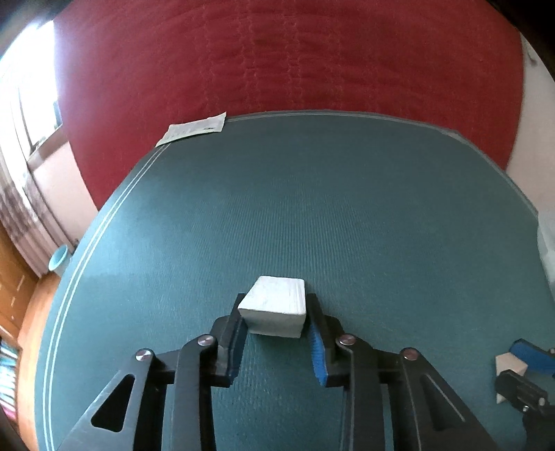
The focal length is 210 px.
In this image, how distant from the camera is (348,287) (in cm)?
13.4

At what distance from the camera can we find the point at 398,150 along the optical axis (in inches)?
10.72

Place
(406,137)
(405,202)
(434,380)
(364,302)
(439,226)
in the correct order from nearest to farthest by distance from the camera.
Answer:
(434,380)
(364,302)
(439,226)
(405,202)
(406,137)

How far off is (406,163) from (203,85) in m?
0.449

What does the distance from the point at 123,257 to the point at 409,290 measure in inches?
9.71

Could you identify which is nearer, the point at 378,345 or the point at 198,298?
the point at 378,345

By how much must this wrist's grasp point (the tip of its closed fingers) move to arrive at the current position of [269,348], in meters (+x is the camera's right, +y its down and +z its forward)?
(-0.005, 0.026, -0.018)

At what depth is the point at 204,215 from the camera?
0.194m

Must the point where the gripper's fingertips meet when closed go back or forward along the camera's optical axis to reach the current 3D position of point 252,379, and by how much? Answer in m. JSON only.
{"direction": "back", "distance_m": 0.030}

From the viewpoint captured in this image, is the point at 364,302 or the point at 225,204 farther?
the point at 225,204

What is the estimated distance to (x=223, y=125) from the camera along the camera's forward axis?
375 mm

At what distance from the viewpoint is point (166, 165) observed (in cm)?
28.3

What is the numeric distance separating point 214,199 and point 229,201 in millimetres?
19

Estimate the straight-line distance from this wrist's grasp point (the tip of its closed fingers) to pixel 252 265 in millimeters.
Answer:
35

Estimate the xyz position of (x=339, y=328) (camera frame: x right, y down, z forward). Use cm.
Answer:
(2.7, 3.9, 8.8)

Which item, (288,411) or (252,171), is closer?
(288,411)

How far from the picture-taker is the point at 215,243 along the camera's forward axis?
17.0 centimetres

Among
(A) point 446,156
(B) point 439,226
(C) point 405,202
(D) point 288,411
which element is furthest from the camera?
(A) point 446,156

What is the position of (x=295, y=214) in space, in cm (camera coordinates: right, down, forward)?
(1.3, -2.4, 18.5)

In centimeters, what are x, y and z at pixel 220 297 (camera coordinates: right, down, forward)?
(-3.9, 3.7, 13.6)

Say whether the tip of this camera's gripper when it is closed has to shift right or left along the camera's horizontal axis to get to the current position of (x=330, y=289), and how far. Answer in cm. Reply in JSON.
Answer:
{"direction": "right", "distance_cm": 3.3}

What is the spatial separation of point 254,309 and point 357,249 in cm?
9.7

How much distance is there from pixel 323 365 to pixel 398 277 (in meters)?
0.099

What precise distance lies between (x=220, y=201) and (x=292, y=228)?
8.2cm

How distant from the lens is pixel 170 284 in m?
0.145

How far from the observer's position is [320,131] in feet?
1.039

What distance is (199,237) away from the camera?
176 millimetres
